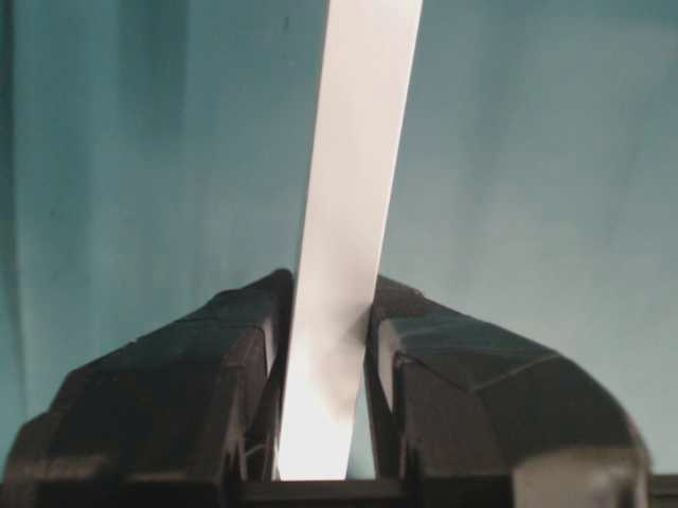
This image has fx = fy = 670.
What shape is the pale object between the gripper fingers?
A long, narrow strip

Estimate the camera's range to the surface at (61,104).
Around 35.1 centimeters

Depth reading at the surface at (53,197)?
Around 37.0 centimeters

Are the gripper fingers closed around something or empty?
Closed around something

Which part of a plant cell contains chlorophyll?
The chloroplast

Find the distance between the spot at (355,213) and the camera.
Around 12.3 centimeters

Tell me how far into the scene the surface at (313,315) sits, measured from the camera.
Around 12.9 centimeters

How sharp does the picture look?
The picture is rather soft and blurry, with little fine detail.

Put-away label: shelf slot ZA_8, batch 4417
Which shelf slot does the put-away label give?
The label gives shelf slot ZA_8.

